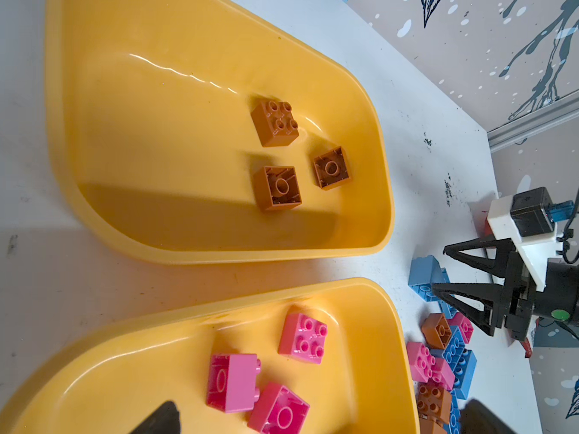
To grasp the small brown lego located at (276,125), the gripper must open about 0.036 m.
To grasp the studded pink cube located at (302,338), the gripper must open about 0.037 m.
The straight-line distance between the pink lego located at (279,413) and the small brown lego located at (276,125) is 0.215 m.
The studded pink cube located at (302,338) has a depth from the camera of 0.231 m.
